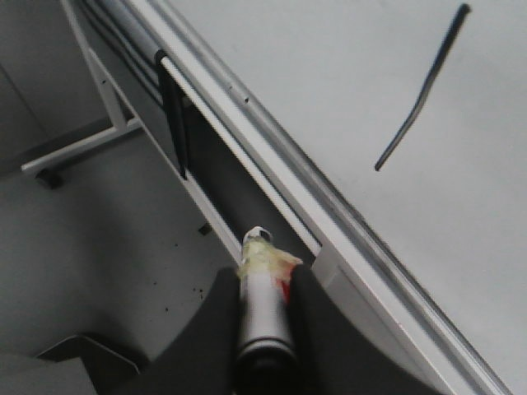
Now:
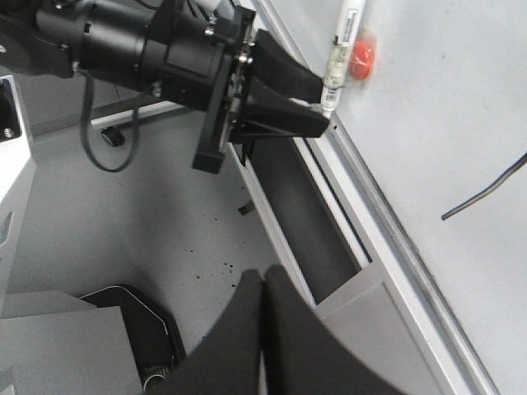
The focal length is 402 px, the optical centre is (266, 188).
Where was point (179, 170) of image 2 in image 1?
[129, 200]
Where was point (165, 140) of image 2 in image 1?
[108, 172]
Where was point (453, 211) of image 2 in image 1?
[385, 154]
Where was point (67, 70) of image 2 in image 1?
moved
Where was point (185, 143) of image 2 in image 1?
[131, 171]
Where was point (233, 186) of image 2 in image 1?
[189, 206]
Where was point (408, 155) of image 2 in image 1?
[324, 104]
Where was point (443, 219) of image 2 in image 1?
[377, 169]
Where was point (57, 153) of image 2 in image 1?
out of view
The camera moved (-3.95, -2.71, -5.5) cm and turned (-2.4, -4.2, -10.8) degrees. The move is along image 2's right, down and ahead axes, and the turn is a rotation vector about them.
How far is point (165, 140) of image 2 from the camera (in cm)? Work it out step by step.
Match in image 1: (108, 172)
Lens distortion: small
Without the rotation = (108, 172) rotated by (2.4, 4.2, 10.8) degrees = (148, 130)
Disparity in x = 148 - 165 = -17 px
Pixels from centre = 148 - 266 = -118 px
Depth = (focal length * move right - pixels from centre * move ahead) / disparity = (402 * (-3.95) - (-118) * (-5.5)) / (-17) = (-1587.9 - 649) / (-17) = -2236.9 / (-17) = 131.6 cm
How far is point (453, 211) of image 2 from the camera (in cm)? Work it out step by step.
Match in image 1: (385, 154)
Lens distortion: small
Without the rotation = (385, 154) rotated by (2.4, 4.2, 10.8) degrees = (424, 162)
Disparity in y = 162 - 211 = -49 px
Pixels from centre = 162 - 188 = -26 px
Depth = (focal length * move down - pixels from centre * move ahead) / disparity = (402 * (-2.71) - (-26) * (-5.5)) / (-49) = (-1089.42 - 143) / (-49) = -1232.42 / (-49) = 25.2 cm
